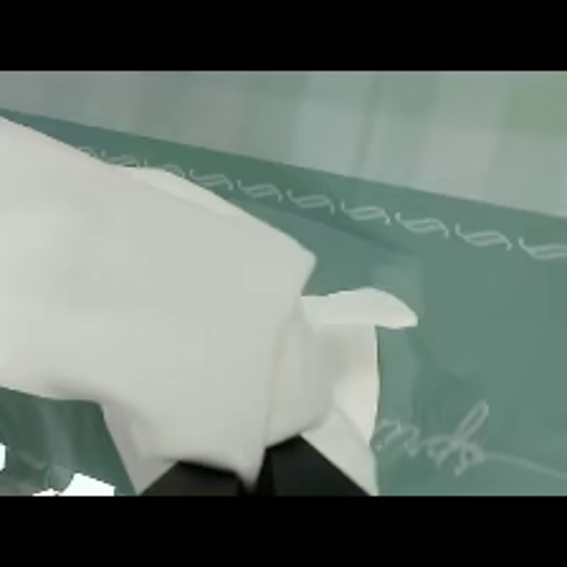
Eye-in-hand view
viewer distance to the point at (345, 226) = 14.8 in
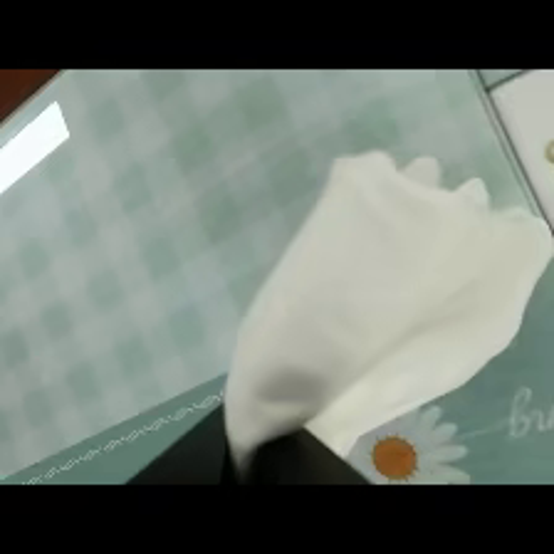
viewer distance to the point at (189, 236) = 23.1 in
